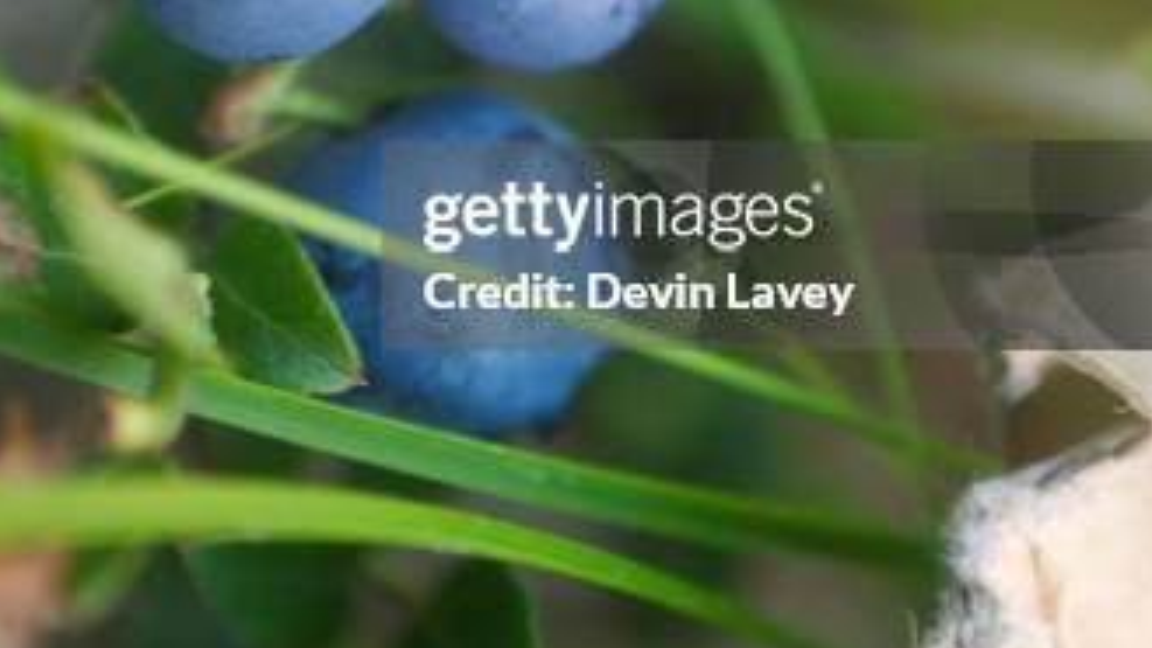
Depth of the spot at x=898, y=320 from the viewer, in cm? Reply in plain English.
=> The depth is 11.2 cm.
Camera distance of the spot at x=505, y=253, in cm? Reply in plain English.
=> Approximately 10.2 cm.
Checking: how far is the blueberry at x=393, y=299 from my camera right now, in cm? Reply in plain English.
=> Maybe 10.1 cm.
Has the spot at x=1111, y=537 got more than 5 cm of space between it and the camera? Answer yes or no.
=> yes
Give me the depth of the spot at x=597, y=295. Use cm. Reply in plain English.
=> The spot at x=597, y=295 sits about 10.2 cm away.
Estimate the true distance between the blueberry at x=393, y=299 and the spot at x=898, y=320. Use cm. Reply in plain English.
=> My estimate is 1.9 cm.
